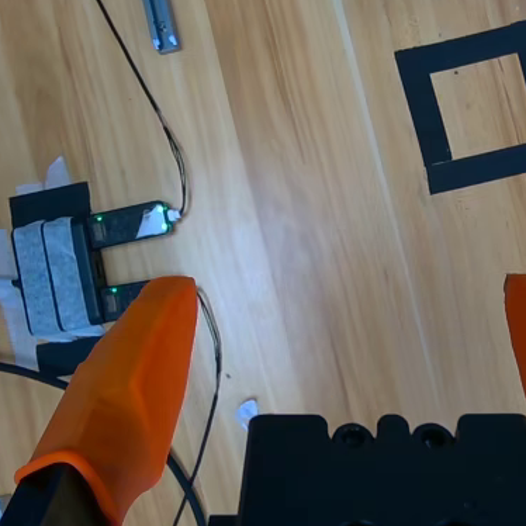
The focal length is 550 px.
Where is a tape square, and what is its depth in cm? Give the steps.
Location: (498, 163)
Edge pixels: (468, 36), (502, 178)
Size in pixels = sqrt((502 - 468)**2 + (178 - 36)**2) = 146 px
Real size ~ 10.1 cm
Distance = focal length * real size / size in pixels = 550 * 10.1 / 146 = 38.0 cm
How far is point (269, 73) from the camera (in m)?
0.379
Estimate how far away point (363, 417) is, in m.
0.379
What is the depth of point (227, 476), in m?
0.380
